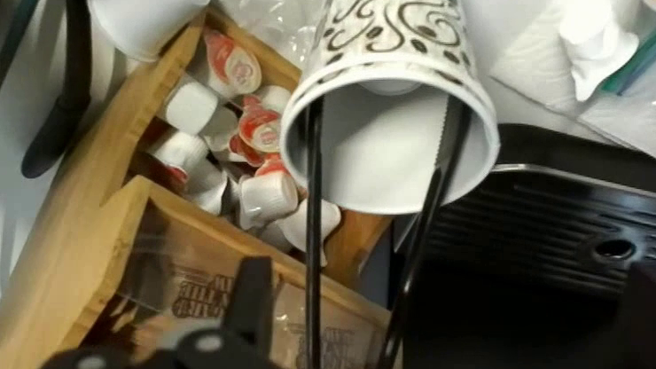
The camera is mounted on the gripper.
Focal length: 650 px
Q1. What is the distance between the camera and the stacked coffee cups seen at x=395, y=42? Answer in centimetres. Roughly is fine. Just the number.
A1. 25

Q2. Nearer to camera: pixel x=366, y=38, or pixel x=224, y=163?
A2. pixel x=366, y=38

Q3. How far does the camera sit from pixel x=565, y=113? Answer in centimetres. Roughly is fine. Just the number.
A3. 40

